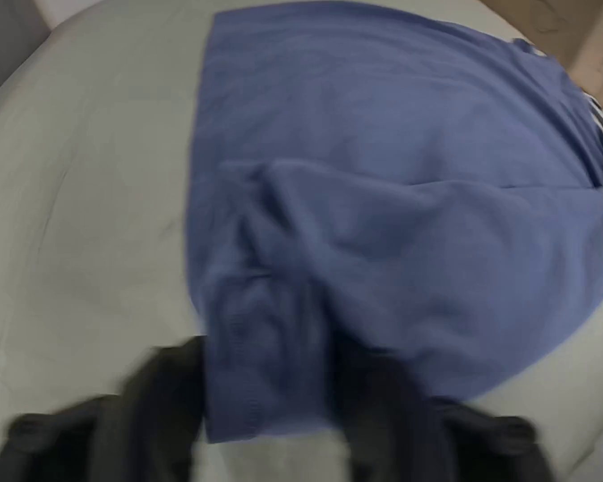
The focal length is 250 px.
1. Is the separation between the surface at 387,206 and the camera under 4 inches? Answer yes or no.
no
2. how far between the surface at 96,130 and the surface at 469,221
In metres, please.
distance from the surface at 96,130 to the surface at 469,221 is roughly 0.314 metres
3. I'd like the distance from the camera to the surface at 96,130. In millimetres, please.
The distance from the camera to the surface at 96,130 is 156 millimetres.
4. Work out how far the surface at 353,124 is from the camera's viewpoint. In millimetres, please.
Along the camera's viewing axis, the surface at 353,124 is 185 millimetres out.
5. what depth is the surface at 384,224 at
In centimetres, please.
The surface at 384,224 sits 16.1 centimetres from the camera.
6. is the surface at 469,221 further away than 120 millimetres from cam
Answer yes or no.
yes
